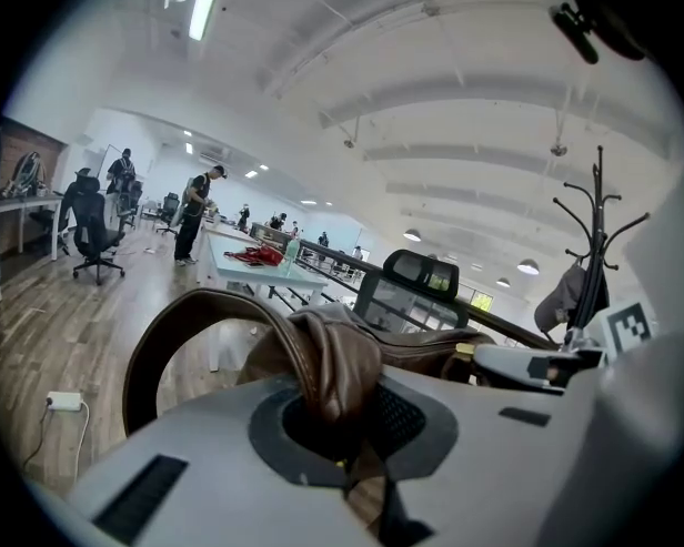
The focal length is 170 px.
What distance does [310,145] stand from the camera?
125.07 inches

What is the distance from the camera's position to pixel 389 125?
258.2 centimetres

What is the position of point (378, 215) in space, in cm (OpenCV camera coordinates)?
(121.6, -196.5, 541.9)

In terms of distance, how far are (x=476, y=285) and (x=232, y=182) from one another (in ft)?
26.057

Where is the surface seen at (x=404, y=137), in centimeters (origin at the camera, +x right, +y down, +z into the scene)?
(127.5, -282.9, 276.0)

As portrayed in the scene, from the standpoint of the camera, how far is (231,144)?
7.485ft

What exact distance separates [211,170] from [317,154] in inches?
89.09

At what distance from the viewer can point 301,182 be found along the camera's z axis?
11.529 ft

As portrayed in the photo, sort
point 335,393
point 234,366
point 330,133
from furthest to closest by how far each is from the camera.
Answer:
point 330,133
point 234,366
point 335,393

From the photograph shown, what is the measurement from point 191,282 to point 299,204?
12.546ft

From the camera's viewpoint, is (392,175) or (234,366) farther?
(392,175)

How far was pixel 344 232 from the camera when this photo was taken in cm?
542.0

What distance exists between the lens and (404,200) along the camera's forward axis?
4739mm

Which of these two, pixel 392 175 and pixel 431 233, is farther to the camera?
pixel 431 233

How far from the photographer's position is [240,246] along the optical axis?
1.319 metres

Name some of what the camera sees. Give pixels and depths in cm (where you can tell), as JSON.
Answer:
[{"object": "strap", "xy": [156, 338]}, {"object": "desk", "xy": [243, 269], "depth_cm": 88.7}, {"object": "coat stand", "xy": [597, 250]}]

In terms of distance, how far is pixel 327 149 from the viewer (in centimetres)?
343.4

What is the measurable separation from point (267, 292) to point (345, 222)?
12.307 ft
